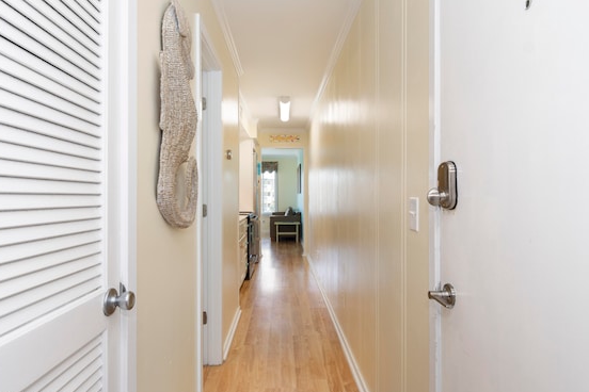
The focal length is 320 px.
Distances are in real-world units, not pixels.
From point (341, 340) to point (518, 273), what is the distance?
218 centimetres

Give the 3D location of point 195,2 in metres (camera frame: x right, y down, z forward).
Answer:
(-0.50, -0.98, 1.61)

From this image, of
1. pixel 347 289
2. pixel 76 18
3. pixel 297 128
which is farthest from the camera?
pixel 297 128

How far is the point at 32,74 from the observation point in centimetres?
57

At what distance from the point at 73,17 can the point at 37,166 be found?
34cm

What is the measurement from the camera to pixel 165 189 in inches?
42.8

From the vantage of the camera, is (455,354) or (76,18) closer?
(76,18)

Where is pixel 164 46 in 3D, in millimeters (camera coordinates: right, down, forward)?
(-446, -516, 1088)

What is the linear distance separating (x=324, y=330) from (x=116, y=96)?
261cm

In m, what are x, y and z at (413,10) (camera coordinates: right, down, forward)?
(0.43, -0.68, 1.16)

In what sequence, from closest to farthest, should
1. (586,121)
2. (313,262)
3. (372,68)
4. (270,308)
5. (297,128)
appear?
(586,121) → (372,68) → (270,308) → (313,262) → (297,128)

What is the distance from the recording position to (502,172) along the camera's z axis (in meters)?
0.70

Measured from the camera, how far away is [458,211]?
882 millimetres

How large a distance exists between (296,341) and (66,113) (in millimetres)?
2476

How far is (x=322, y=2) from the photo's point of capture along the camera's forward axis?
6.91 ft

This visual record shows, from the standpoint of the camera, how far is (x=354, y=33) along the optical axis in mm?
2152

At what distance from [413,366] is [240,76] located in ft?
10.3

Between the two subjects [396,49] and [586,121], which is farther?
[396,49]

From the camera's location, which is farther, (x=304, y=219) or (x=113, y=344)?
(x=304, y=219)

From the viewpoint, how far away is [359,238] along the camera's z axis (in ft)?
6.82

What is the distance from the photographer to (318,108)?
14.0 feet

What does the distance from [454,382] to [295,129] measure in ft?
18.6

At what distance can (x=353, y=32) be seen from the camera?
219 centimetres
